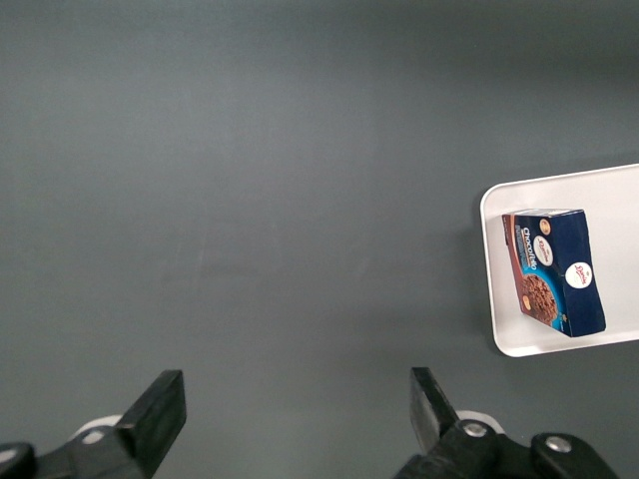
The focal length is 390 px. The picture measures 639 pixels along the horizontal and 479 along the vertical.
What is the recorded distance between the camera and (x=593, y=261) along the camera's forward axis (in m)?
0.58

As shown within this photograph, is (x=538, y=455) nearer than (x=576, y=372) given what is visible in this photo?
Yes

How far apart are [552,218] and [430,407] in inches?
16.66

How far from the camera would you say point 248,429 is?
0.61m

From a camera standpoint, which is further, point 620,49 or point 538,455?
point 620,49

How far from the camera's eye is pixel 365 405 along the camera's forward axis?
606mm

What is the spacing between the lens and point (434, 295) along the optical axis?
0.59m

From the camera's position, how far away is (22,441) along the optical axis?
0.61 meters

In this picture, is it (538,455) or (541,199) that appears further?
(541,199)

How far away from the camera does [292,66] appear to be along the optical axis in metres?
0.56

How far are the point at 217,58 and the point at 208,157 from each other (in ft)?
0.47

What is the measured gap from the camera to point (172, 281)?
0.59m

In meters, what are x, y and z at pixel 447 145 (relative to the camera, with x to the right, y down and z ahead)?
(0.184, -0.147, 0.568)

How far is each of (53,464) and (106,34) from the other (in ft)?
2.05

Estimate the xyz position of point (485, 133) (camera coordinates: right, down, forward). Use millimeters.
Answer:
(240, -164, 566)

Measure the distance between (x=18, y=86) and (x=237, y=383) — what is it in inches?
21.42

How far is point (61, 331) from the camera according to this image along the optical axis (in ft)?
1.95

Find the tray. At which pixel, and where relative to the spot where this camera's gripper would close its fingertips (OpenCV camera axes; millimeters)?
(497, 298), offset (279, 30, 424)
